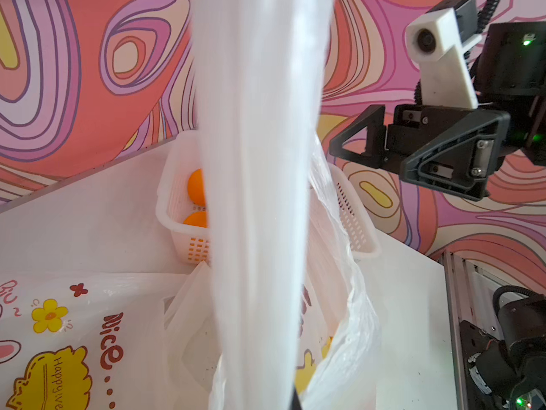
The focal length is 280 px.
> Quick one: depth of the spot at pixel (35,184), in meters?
0.484 meters
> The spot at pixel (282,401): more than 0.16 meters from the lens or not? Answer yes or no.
no
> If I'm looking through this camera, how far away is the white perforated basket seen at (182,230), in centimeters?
36.0 centimeters
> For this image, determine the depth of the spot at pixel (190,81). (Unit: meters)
0.732 meters
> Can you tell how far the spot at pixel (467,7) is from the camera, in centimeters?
23.5 centimeters
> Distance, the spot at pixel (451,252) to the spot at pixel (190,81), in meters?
0.771 meters
